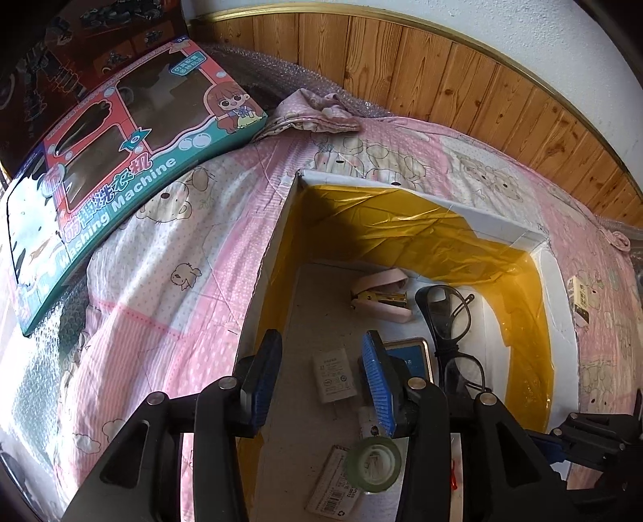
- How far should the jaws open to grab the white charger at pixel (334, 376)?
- It's about 30 millimeters across.
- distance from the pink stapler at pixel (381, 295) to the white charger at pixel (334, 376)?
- Around 86 millimeters.
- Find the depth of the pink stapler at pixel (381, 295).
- Depth: 225 millimeters.
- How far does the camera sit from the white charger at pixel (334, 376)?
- That's 190 millimeters.
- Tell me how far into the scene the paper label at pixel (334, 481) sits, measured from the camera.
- That's 149 millimeters.
